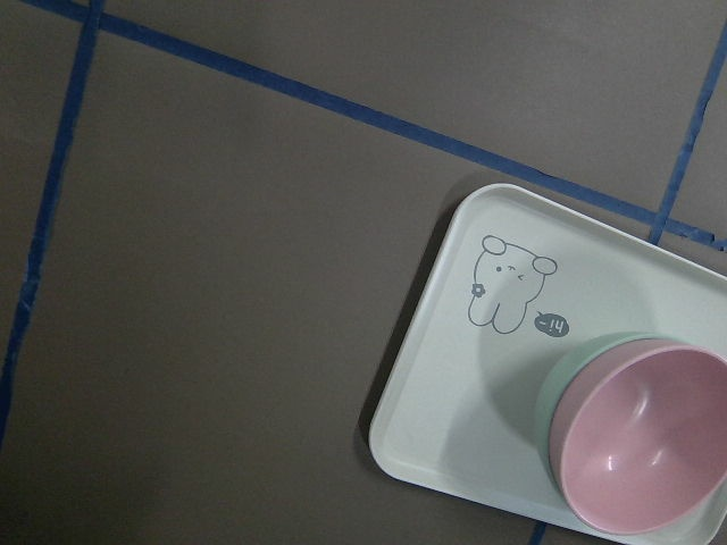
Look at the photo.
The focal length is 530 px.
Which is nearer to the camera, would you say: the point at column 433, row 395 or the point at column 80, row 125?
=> point at column 80, row 125
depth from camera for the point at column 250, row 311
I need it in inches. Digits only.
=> 14.0
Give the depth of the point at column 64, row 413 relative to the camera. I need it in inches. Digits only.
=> 13.8
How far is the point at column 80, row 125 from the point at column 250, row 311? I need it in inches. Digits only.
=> 6.1
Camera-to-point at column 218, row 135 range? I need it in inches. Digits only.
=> 13.2
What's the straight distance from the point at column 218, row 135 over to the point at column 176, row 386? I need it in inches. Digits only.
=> 6.7
